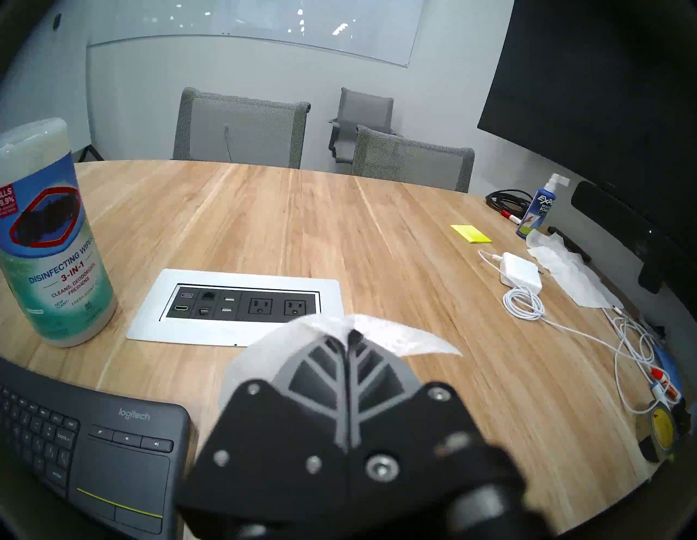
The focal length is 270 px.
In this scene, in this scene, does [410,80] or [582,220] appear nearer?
[582,220]

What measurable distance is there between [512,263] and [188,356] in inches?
21.88

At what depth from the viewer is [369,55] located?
1954 mm

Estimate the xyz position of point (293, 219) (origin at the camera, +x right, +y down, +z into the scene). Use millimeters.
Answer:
(-102, -89, 523)

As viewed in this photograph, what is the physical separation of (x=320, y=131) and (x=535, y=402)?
2430 millimetres

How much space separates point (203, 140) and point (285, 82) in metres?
1.540

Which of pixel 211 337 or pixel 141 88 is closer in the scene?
pixel 211 337

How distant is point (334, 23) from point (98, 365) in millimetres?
2502

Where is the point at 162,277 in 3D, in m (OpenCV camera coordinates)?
(-0.242, 0.019, 0.330)

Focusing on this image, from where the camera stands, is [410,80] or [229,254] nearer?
[229,254]

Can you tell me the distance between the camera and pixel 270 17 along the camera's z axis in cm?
168.1

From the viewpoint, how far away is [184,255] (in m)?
0.375

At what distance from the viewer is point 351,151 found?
2020mm

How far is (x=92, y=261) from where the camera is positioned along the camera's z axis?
224 millimetres

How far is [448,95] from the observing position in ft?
4.705

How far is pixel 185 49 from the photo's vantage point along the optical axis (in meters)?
1.701

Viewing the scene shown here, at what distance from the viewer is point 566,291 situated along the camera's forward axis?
19.54 inches
